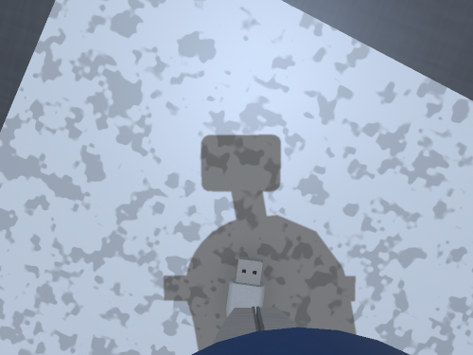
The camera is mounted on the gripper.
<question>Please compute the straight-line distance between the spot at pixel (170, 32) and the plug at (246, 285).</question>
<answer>12.7 cm</answer>
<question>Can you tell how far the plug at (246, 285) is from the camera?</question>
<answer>19.2 cm</answer>
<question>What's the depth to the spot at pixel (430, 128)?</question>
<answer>18.7 cm</answer>
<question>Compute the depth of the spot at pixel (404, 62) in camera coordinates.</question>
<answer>18.4 cm</answer>
